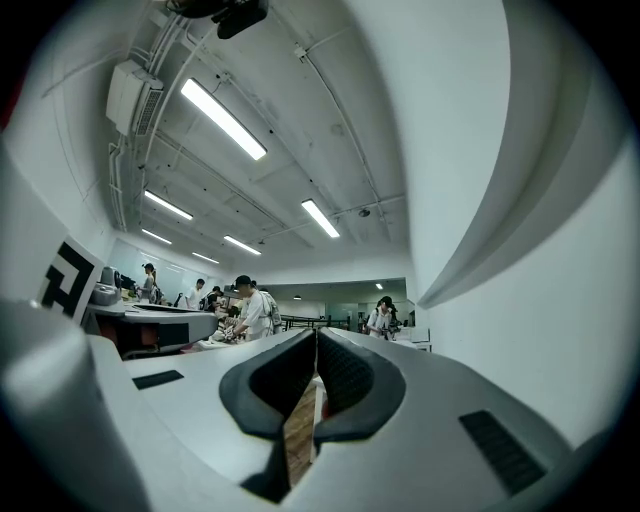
Figure out whether the spot at pixel (x=319, y=317) or the spot at pixel (x=246, y=228) is nearer the camera. Answer: the spot at pixel (x=246, y=228)
Which is closer to the camera if you compare the spot at pixel (x=276, y=169) and the spot at pixel (x=411, y=294)? Answer: the spot at pixel (x=276, y=169)
Tell me the distance between the camera and the spot at pixel (x=332, y=126). Answer: roughly 5.1 ft
